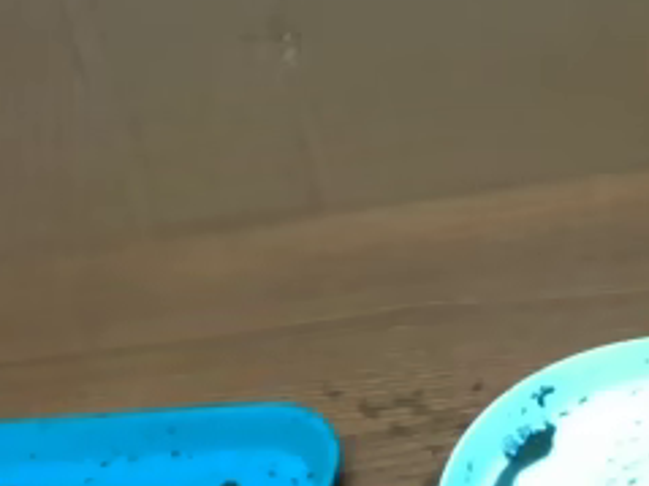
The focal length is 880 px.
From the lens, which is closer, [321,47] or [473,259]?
[473,259]

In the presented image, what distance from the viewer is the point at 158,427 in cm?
43.7

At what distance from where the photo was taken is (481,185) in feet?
2.049

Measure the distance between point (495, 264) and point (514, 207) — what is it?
0.256 feet

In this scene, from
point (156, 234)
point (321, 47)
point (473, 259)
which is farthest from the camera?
point (156, 234)

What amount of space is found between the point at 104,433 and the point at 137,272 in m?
0.206

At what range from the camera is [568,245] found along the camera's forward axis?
52.3 cm

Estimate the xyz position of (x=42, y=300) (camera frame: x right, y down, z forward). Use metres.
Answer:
(-0.189, 0.038, 0.633)

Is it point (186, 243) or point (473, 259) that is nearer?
point (473, 259)

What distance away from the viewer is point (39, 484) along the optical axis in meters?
0.435

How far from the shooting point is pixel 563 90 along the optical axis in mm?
581

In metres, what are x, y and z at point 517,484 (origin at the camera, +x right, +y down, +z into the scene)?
(0.075, 0.094, 0.336)

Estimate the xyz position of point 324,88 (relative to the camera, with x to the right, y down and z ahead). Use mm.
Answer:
(2, -108, 618)

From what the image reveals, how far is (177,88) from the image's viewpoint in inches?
25.25

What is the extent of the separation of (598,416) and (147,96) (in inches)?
16.44

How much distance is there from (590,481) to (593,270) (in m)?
0.188

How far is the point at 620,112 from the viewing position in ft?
1.901

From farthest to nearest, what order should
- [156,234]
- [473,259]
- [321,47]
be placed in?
[156,234] → [321,47] → [473,259]

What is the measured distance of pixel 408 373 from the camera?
446 mm

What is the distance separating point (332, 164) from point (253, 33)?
0.348 feet

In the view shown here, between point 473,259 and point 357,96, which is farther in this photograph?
point 357,96

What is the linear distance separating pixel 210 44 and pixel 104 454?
299 mm

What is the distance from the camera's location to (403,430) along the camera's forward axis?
40.6 centimetres
